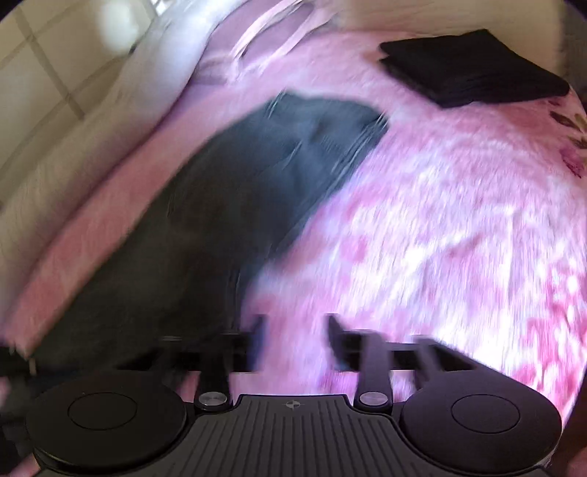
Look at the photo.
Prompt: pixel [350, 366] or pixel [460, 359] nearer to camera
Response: pixel [460, 359]

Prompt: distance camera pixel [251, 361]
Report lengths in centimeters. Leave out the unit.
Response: 9.2

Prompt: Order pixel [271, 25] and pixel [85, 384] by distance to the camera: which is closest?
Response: pixel [85, 384]

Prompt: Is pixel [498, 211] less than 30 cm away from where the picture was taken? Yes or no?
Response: yes

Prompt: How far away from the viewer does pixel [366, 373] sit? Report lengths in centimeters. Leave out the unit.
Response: 6.7

